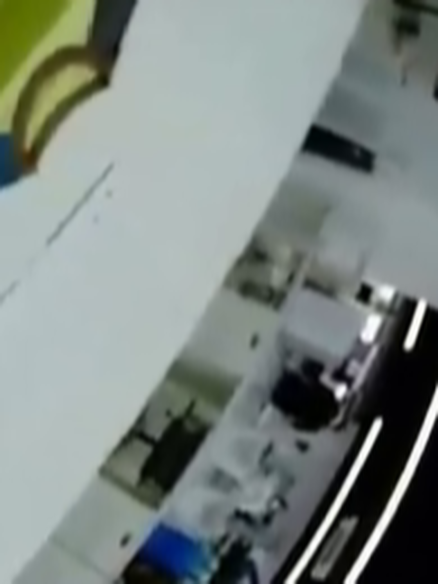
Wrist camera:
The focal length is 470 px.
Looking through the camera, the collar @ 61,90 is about 0.4 m away.
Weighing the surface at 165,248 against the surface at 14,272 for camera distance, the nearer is the surface at 14,272.
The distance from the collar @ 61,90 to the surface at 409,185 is 2.8 m.
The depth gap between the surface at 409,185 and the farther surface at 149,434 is 0.4 m.
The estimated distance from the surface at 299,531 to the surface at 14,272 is 6.8 m.
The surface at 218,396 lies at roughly 2.9 m from the camera.
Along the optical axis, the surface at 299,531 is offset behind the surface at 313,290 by 3.4 m.
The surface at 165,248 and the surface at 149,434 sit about 2.7 m from each other.
